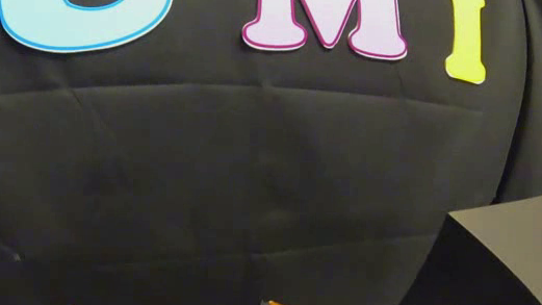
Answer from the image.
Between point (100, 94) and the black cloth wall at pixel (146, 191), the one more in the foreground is point (100, 94).
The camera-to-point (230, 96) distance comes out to 55.8 cm.
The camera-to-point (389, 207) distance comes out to 77.4 cm.
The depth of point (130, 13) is 45.1 cm.
